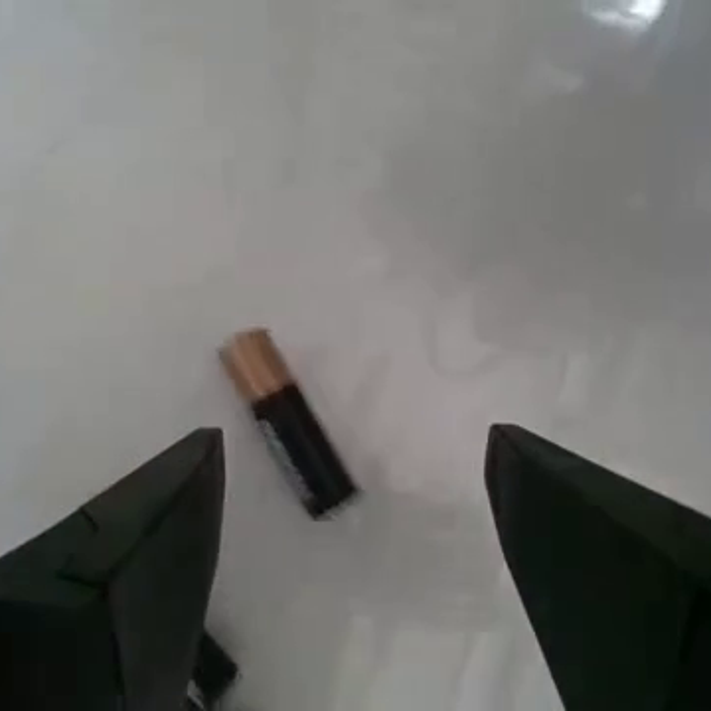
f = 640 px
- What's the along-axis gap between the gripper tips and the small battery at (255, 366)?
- About 54 millimetres
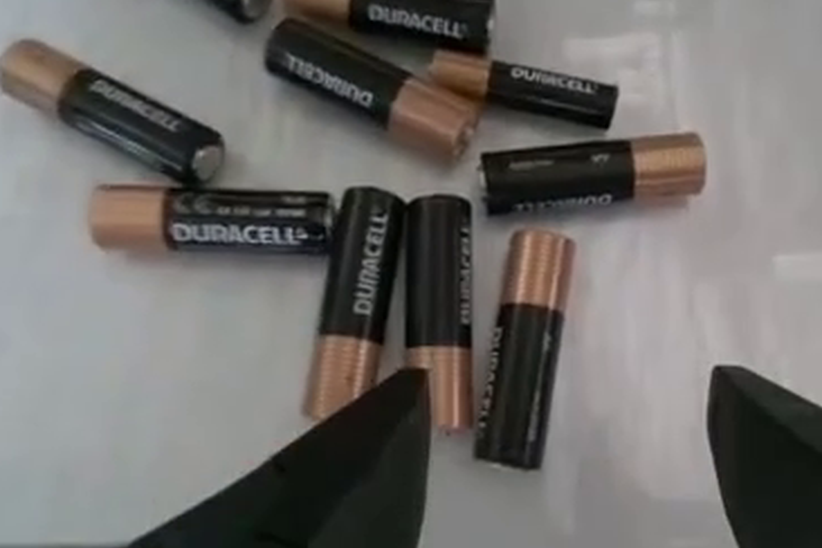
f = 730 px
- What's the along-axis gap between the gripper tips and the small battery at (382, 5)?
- About 80 millimetres
